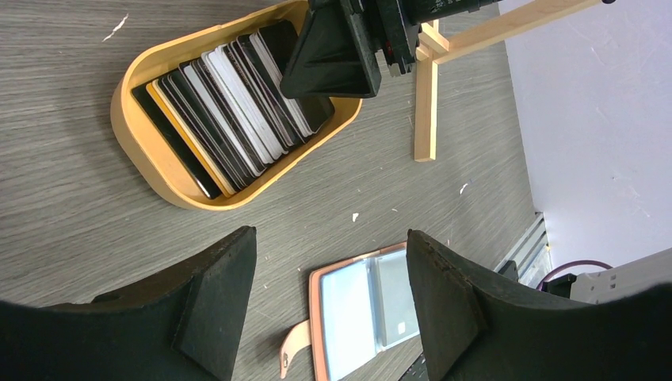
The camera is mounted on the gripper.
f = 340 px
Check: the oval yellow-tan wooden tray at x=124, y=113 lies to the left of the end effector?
yes
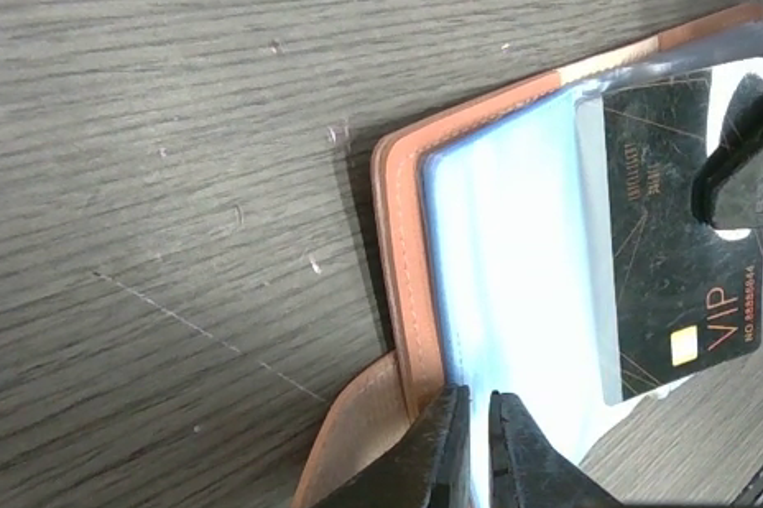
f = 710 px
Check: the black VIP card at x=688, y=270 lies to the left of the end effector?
no
